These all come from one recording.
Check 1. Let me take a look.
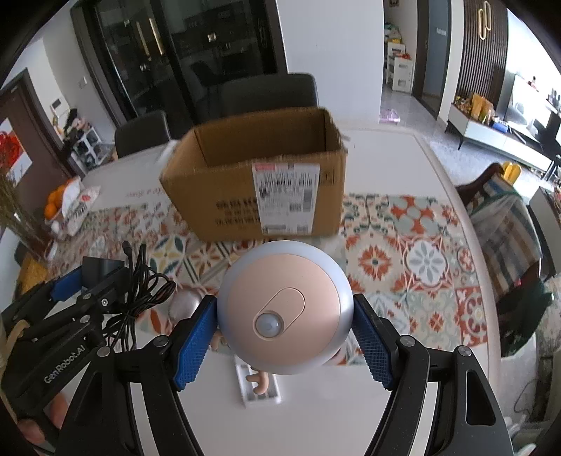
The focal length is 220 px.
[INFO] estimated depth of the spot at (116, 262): 126 millimetres
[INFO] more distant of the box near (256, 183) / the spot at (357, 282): the spot at (357, 282)
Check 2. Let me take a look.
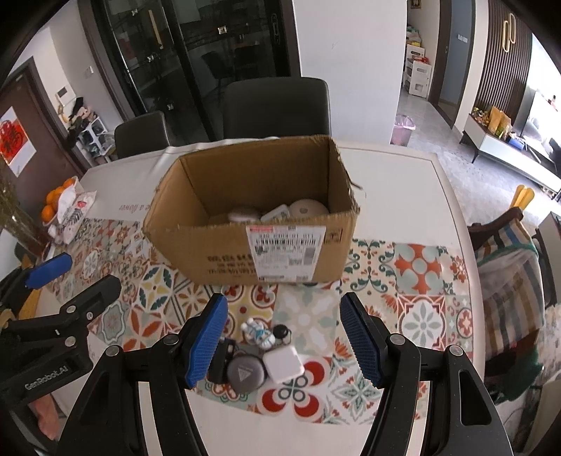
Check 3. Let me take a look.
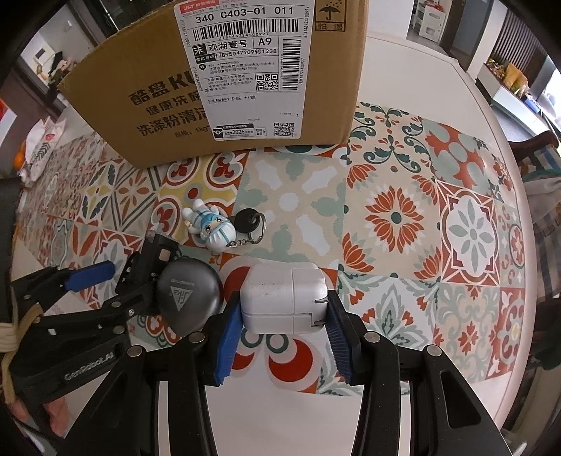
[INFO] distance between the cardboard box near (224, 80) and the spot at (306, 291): 138 millimetres
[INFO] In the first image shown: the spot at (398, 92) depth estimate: 2419 millimetres
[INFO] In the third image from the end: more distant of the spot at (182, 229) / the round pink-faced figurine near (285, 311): the spot at (182, 229)
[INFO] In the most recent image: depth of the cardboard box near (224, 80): 109 millimetres
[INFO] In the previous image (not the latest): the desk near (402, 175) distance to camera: 416 millimetres
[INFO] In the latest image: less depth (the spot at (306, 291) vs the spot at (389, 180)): the spot at (306, 291)
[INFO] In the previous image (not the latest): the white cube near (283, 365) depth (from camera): 236 millimetres
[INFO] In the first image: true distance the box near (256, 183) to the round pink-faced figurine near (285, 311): 189 millimetres
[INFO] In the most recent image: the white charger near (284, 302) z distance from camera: 99 millimetres
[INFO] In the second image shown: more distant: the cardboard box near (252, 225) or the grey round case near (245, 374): the grey round case
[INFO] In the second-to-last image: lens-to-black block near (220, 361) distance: 246 millimetres
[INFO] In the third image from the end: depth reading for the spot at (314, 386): 226 millimetres
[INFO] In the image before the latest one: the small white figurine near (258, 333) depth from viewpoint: 265 millimetres
